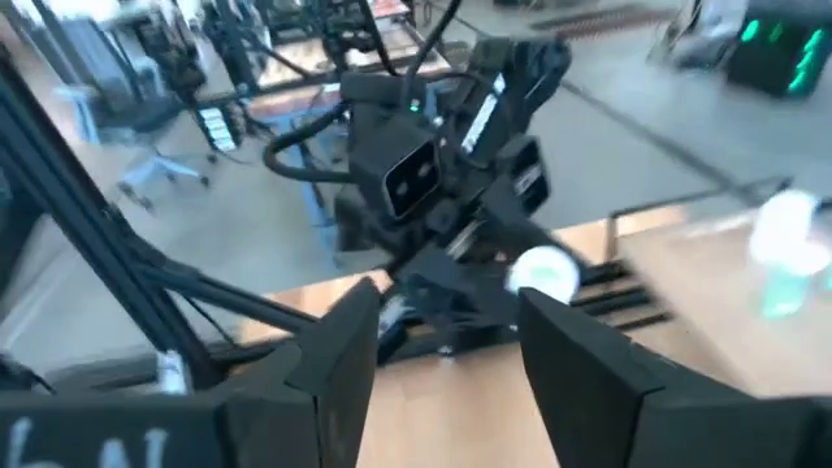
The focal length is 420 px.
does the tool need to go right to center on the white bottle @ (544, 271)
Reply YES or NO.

YES.

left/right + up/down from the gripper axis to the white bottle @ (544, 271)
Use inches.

right by 2.2 and down by 1.5

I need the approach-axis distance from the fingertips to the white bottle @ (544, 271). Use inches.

3.8

